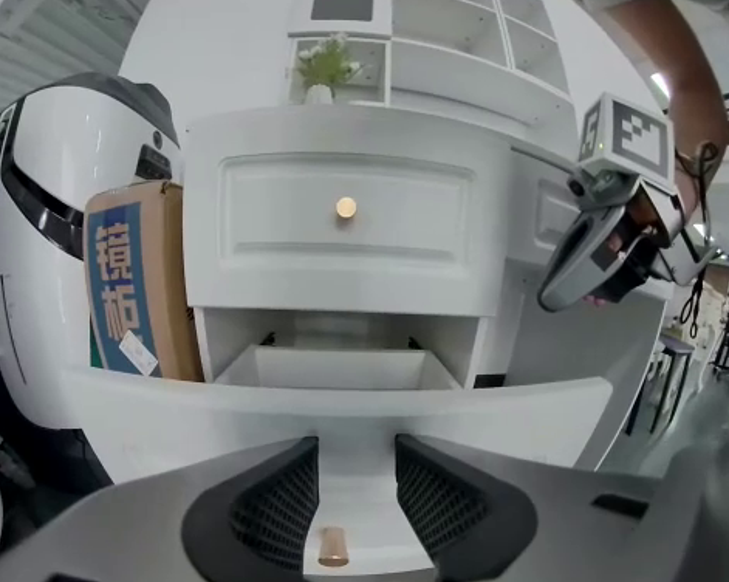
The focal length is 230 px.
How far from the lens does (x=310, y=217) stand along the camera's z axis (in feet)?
0.808

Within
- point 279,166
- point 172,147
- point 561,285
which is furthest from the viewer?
point 172,147

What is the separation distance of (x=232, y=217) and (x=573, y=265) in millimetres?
327

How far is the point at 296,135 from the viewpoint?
0.231 meters

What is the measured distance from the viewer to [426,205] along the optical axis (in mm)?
254

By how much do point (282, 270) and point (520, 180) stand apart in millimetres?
315

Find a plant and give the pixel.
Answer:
(324,65)

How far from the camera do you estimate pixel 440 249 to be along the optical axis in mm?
263

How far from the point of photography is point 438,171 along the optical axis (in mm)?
250

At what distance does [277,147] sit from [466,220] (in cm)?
22.4

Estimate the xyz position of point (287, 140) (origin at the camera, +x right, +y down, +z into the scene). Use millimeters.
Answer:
(-81, -166, 231)

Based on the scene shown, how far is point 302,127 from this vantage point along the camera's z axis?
0.230 meters

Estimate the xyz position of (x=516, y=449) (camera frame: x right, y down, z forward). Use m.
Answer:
(0.089, 0.088, 0.102)

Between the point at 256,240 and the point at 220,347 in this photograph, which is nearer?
the point at 256,240

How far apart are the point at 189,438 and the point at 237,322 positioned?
320 millimetres

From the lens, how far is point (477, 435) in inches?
3.86

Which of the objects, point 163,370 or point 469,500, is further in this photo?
point 163,370

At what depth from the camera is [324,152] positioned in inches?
9.33
